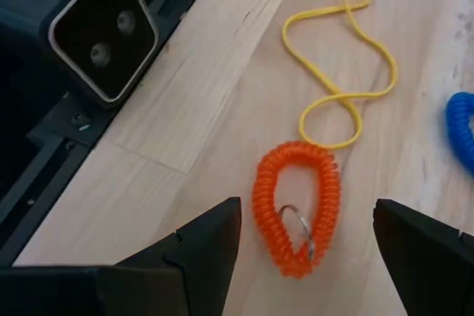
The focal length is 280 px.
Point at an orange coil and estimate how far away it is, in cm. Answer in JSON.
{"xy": [304, 154], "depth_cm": 12.8}
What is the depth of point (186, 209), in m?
0.12
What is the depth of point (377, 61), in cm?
15.6
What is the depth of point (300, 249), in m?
0.12
